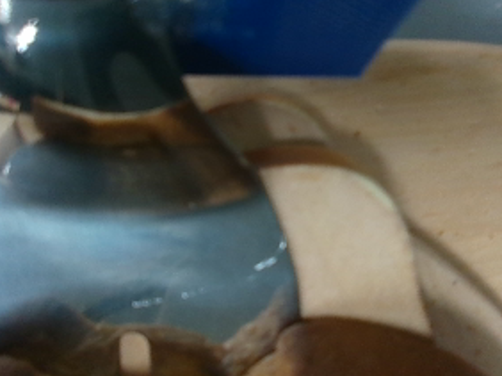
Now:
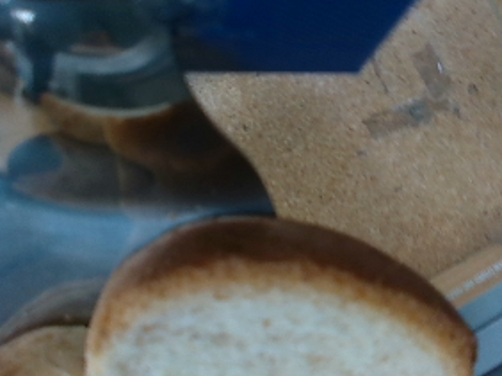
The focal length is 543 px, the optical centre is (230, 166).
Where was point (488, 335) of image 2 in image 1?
out of view
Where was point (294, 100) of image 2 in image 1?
out of view
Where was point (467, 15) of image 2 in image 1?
out of view
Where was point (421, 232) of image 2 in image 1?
out of view
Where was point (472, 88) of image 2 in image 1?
out of view
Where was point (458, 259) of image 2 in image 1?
out of view
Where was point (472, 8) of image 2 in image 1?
out of view
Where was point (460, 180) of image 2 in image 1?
out of view
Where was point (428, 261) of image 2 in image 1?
out of view
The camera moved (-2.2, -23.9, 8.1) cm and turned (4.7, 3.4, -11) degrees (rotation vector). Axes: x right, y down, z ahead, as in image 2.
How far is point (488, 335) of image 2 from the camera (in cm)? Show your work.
In image 1: out of view, so can't triangulate
Depth ≈ 19.2 cm
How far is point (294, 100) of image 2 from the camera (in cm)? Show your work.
In image 1: out of view, so can't triangulate
Depth ≈ 25.0 cm
